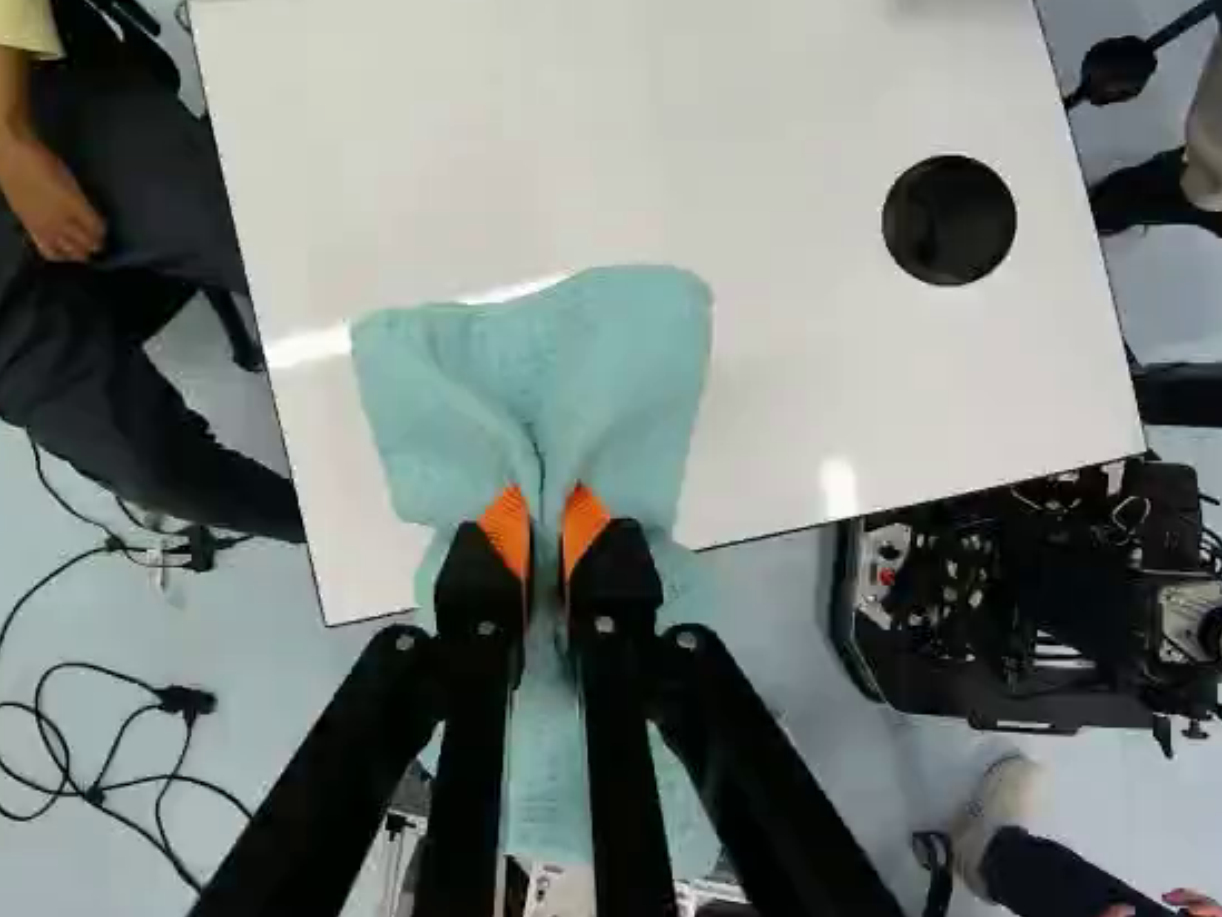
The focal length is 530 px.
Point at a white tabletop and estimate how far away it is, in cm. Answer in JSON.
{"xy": [677, 103], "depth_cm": 37.3}
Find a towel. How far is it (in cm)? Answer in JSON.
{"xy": [588, 379], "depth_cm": 21.1}
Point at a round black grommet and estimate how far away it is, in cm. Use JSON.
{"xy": [949, 223], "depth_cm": 35.8}
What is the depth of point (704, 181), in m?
0.373
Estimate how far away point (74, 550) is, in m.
1.272
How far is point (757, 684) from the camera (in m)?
1.138
